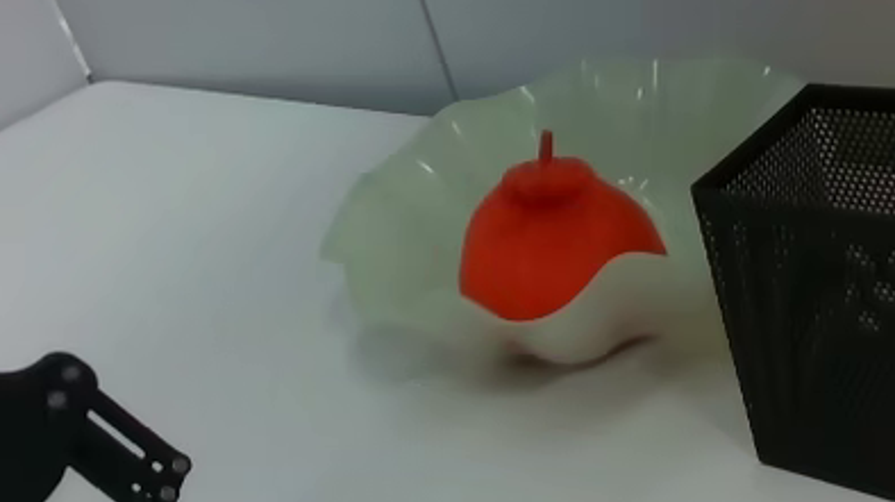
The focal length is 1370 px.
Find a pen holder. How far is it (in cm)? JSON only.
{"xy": [852, 212], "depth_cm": 38.6}
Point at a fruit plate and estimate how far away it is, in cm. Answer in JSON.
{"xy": [650, 121], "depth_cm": 64.6}
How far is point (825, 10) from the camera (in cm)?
62.8
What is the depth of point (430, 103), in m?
0.851
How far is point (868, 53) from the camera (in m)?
0.625
